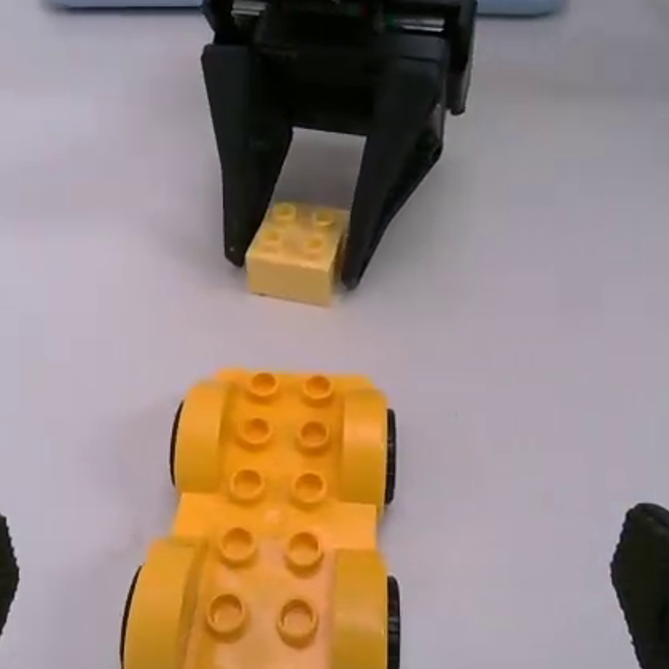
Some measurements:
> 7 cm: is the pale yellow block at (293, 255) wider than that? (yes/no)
No
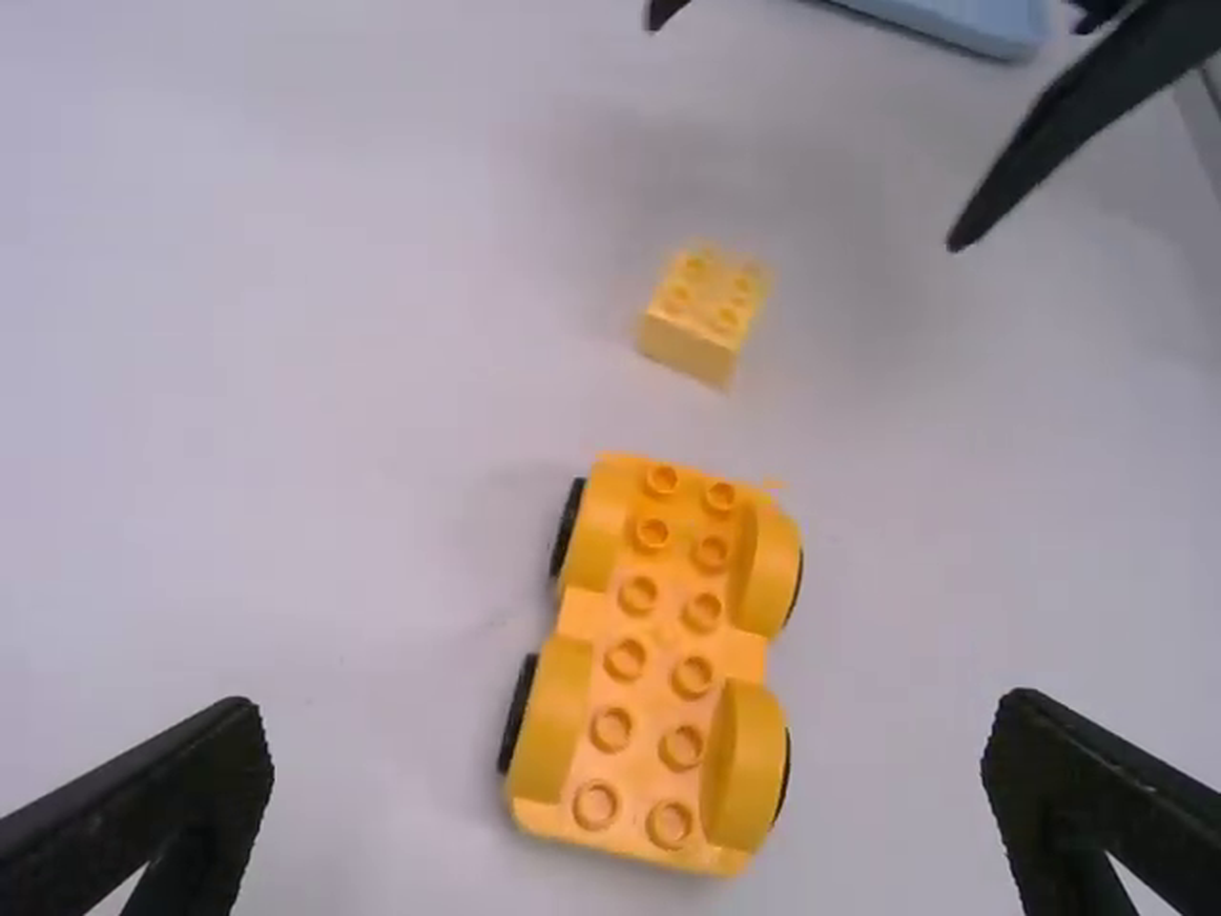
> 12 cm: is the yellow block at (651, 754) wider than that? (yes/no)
No
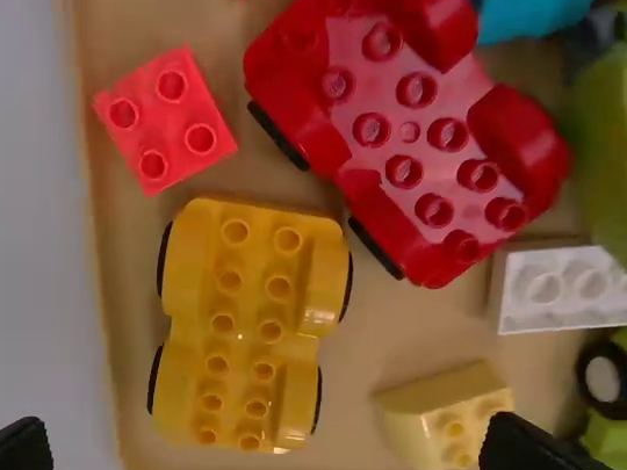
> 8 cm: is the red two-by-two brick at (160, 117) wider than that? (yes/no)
No
